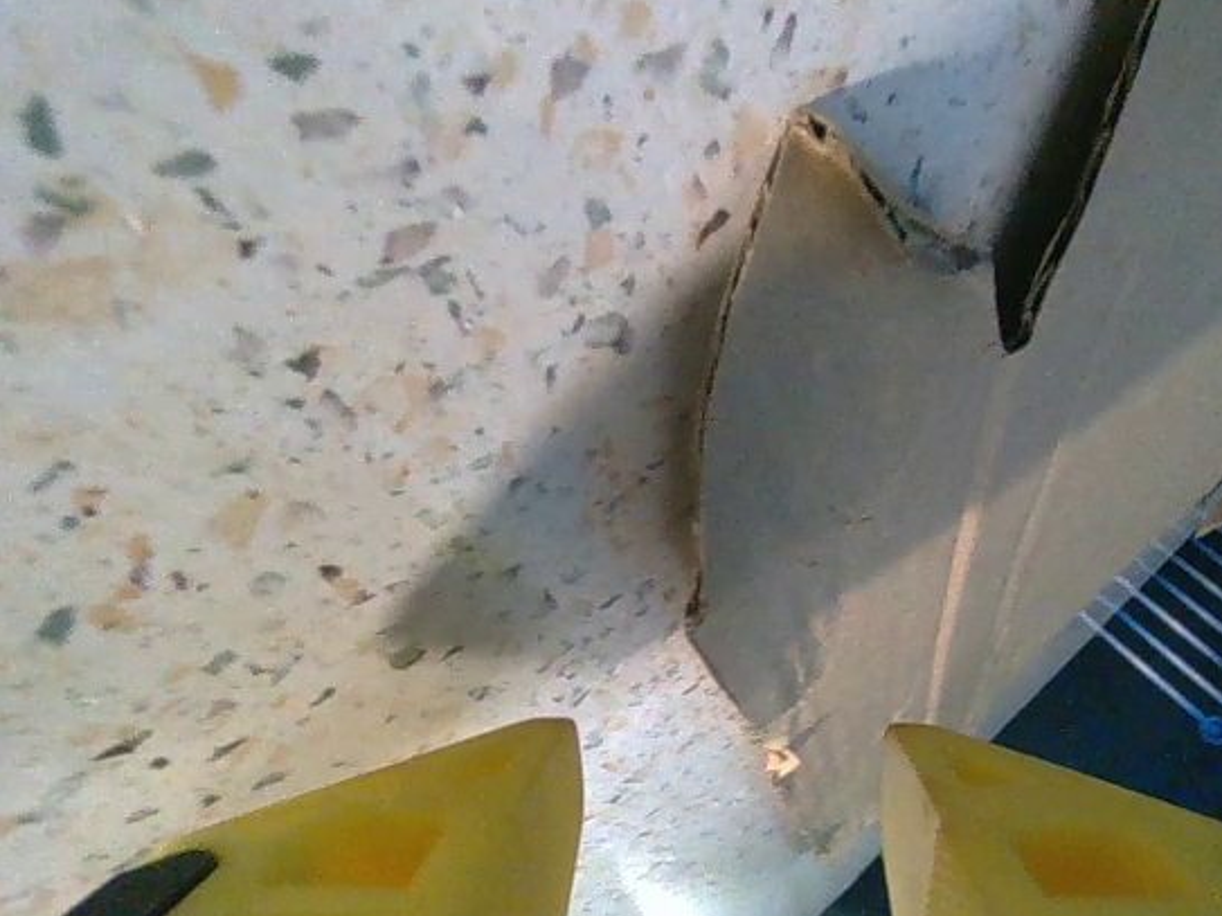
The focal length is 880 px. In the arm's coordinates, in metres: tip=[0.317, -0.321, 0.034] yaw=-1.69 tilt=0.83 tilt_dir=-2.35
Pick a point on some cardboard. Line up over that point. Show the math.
Cardboard: pixel (926, 494)
Spot straight below the gripper: (606, 623)
Error right in the picture: about 0.049 m
Error up in the picture: about -0.010 m, after correcting for the viewing angle (in raw pixels, the point is above the landing spot)
Picture right, in the arm's axes = (cos(yaw), sin(yaw)) = (cos(-1.69), sin(-1.69)) = (-0.119, -0.993)
Picture up, in the arm's axes = (-sin(yaw), cos(yaw)) = (0.993, -0.119)
Move = error right * picture right + error up * picture up = 0.049 * (-0.119, -0.993) + (-0.010) * (0.993, -0.119) = (-0.016, -0.047) m
Goal = tip + move = (0.317, -0.321) + (-0.016, -0.047) = (0.301, -0.368) m
Distance to move = sqrt((-0.016)^2 + (-0.047)^2) = 0.050 m
Already lined up (within 0.02 m)? 0.050 >= 0.02, so no
